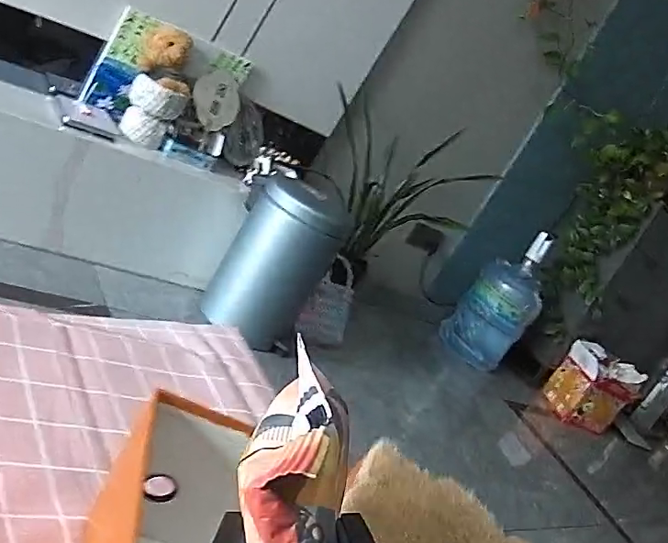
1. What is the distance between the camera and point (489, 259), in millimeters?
Close to 2688 mm.
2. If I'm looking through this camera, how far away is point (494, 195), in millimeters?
About 2520 mm.
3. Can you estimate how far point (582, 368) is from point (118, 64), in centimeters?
Approximately 208.8 cm.
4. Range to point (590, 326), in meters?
Maybe 2.756 m.
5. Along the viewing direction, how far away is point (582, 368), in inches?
Maybe 105.4 in.
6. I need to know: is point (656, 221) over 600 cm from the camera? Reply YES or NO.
NO
